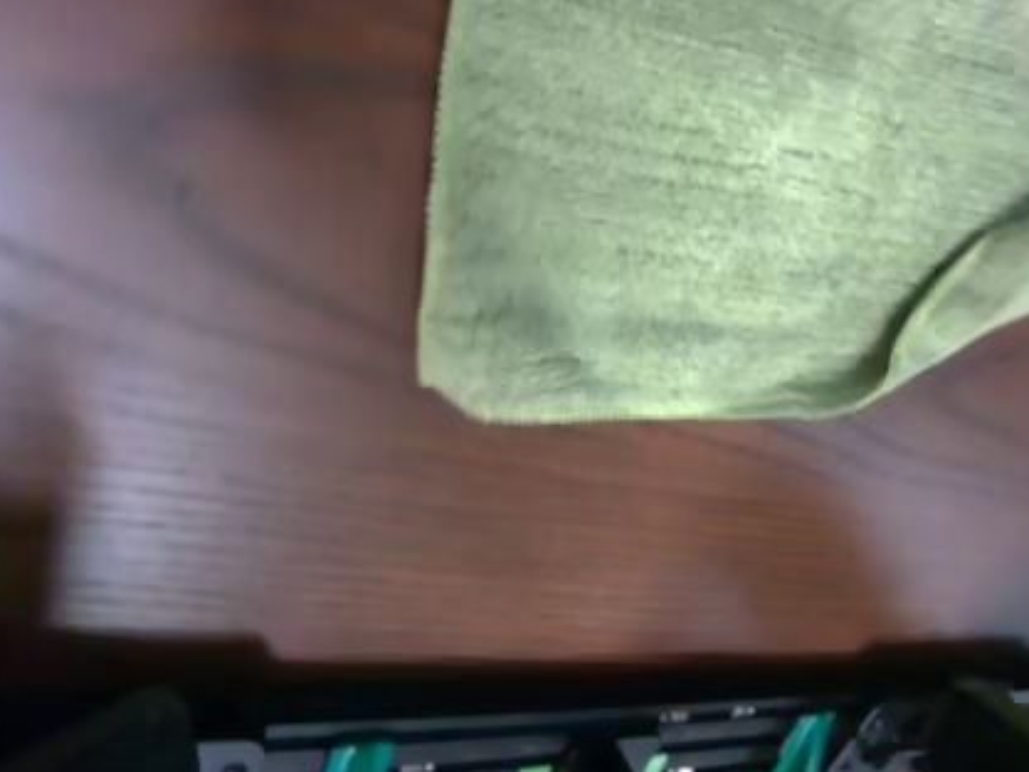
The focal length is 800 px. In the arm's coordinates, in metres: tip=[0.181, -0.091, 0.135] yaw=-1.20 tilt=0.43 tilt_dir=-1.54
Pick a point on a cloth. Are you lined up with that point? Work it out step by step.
Cloth: at (773, 186)
Spot straight below the gripper: (322, 270)
Gap right in the image ≈ 0.137 m
Gap up in the image ≈ 0.009 m
Image right, in the arm's axes = (cos(yaw), sin(yaw)) = (cos(-1.20), sin(-1.20)) = (0.362, -0.932)
Image up, in the arm's axes = (-sin(yaw), cos(yaw)) = (0.932, 0.362)
Move = gap right × image right + gap up × image up = 0.137 × (0.362, -0.932) + 0.009 × (0.932, 0.362) = (0.058, -0.124) m
New position = tip + move = (0.181, -0.091) + (0.058, -0.124) = (0.239, -0.215) m
Distance to move = √(0.058² + (-0.124)²) = 0.137 m
Lined up (within 0.02 m)? 0.137 ≥ 0.02, so no
